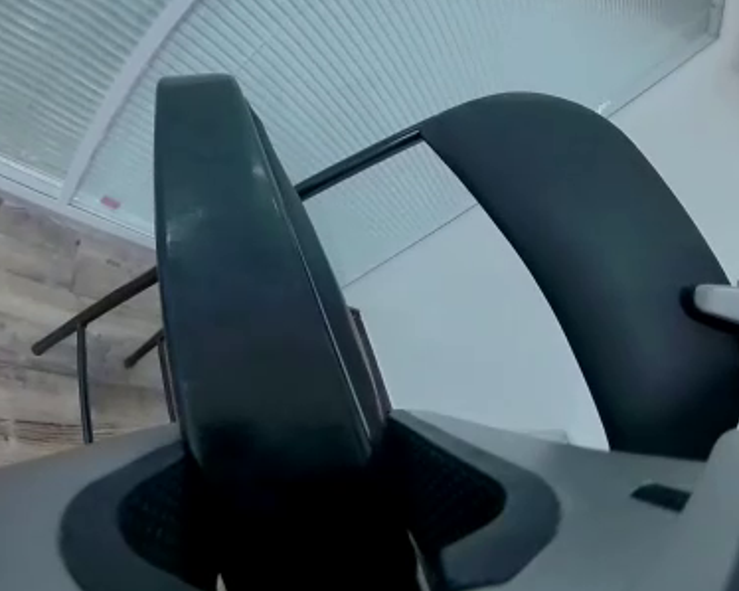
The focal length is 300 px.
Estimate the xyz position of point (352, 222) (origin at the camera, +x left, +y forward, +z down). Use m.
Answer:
(0.055, 1.018, -0.255)

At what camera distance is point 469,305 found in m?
1.240

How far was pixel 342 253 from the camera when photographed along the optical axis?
1165 mm

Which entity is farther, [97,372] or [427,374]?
[427,374]

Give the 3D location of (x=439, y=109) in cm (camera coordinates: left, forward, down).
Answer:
(-20.8, 73.6, -50.4)

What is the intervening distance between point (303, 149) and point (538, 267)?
0.645 meters

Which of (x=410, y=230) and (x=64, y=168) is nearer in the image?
(x=64, y=168)

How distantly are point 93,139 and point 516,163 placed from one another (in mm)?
768

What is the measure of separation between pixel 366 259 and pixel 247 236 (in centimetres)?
116.6

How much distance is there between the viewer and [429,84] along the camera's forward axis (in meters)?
0.658

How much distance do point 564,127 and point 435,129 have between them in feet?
0.462

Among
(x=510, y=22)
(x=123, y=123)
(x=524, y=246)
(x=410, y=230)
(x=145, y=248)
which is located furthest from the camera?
(x=410, y=230)

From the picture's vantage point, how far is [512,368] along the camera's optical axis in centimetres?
118.5

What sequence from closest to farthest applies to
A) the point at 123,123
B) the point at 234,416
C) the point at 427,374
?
the point at 234,416 → the point at 123,123 → the point at 427,374

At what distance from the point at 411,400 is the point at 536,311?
0.667 m

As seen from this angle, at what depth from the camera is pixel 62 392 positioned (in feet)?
1.289

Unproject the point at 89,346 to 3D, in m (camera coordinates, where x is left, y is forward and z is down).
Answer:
(0.605, 0.481, 0.128)

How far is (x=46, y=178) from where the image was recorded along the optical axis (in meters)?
0.434

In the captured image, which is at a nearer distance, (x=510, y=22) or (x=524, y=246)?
(x=524, y=246)

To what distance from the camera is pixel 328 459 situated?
0.083m

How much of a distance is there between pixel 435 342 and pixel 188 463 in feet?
4.231

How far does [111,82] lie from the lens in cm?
36.1

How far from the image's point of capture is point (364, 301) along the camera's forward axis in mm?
1452
